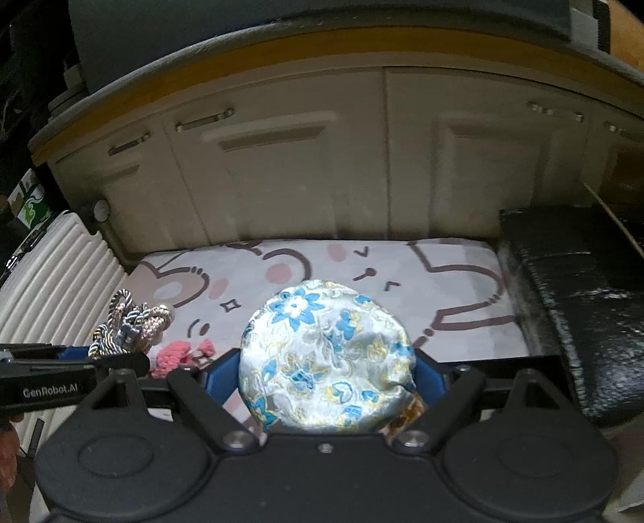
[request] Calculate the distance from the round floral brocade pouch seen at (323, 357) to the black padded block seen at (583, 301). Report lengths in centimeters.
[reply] Approximately 35.2 centimeters.
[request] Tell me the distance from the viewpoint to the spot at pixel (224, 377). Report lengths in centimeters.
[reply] Approximately 11.3 centimeters.
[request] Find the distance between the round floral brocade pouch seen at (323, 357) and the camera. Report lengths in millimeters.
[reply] Approximately 119 millimeters.
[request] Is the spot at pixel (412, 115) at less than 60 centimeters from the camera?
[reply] Yes.
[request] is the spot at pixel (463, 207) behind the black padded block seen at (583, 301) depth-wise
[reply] Yes.
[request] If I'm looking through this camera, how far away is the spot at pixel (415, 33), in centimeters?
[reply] Approximately 25.3 centimeters.
